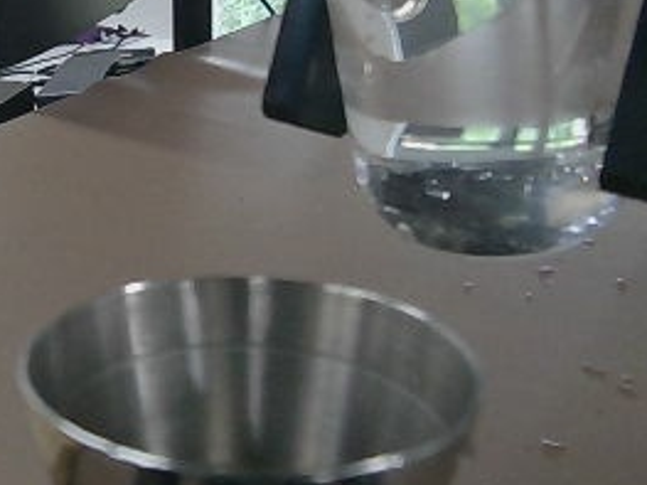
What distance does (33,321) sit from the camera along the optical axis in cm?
60.0

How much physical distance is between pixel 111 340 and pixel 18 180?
624mm

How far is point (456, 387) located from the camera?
172 millimetres

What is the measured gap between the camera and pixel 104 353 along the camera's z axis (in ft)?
0.613

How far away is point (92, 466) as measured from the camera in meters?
0.137

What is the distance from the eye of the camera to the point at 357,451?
0.622 feet

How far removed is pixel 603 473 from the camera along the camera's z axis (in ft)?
1.700

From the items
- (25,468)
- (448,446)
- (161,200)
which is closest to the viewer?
(448,446)

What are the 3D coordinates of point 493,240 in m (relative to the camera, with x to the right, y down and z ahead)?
(0.026, -0.001, 0.187)

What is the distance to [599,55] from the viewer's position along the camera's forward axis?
6.88 inches

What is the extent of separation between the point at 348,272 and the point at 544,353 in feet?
0.412

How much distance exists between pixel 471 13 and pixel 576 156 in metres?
0.029

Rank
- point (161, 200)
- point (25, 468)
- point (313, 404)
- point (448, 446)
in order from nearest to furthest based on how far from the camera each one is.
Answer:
1. point (448, 446)
2. point (313, 404)
3. point (25, 468)
4. point (161, 200)

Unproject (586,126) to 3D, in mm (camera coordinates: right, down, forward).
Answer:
(39, -18, 179)

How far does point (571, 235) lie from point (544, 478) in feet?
1.116

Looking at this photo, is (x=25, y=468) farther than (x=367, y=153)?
Yes

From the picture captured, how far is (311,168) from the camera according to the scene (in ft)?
2.735

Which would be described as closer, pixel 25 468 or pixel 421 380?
pixel 421 380

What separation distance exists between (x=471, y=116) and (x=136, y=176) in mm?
642

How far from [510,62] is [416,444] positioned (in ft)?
0.193

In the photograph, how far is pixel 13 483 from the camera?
473 millimetres

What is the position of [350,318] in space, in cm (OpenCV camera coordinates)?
(0.4, 1.2, 18.5)
